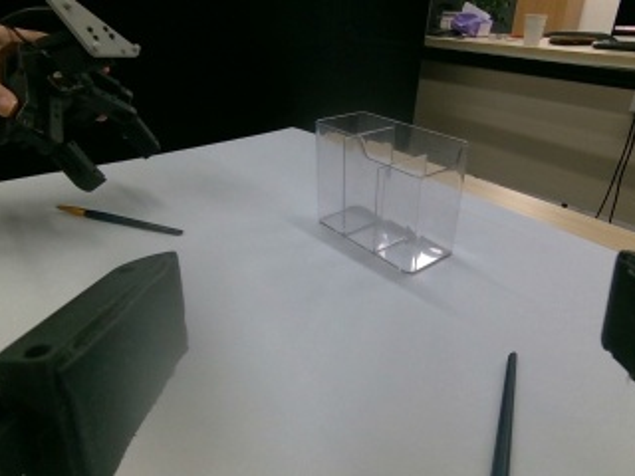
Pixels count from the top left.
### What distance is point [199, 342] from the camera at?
28.5cm.

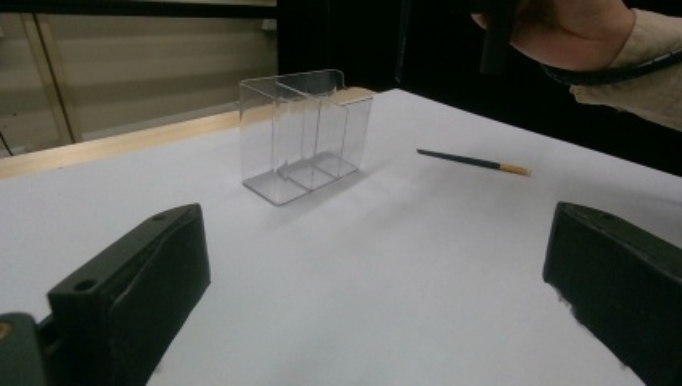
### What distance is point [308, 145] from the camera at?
31.6cm.

